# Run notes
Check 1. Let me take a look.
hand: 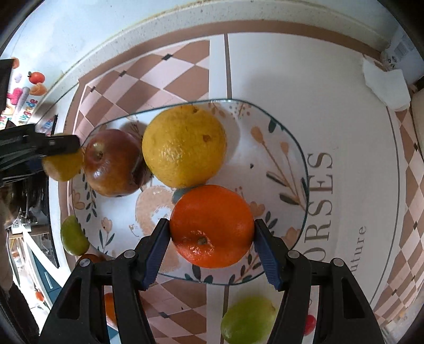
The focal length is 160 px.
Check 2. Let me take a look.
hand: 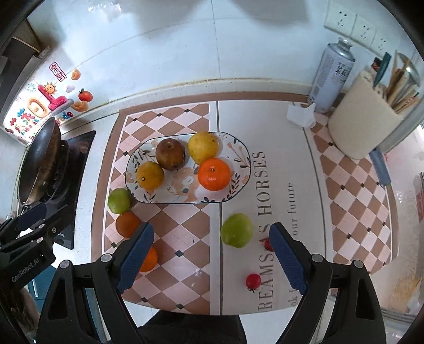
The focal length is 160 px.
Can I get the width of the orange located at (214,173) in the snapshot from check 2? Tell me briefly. Probably around 2.4in.
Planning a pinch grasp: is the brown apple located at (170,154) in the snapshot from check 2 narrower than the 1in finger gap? no
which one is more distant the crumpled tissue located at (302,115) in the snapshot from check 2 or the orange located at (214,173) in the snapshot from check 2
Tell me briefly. Farther: the crumpled tissue
